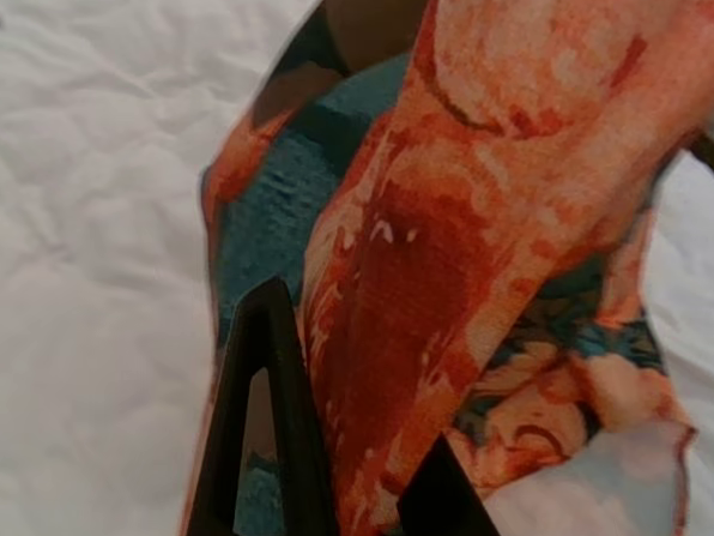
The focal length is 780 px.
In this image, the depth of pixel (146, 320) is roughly 55.2 cm.
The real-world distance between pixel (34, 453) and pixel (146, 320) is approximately 12.8 cm.
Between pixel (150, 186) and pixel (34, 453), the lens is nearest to pixel (34, 453).
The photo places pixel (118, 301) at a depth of 55.2 cm.
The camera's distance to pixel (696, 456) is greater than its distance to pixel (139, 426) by 11.1 cm.
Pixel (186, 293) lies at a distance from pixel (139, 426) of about 11.2 cm.
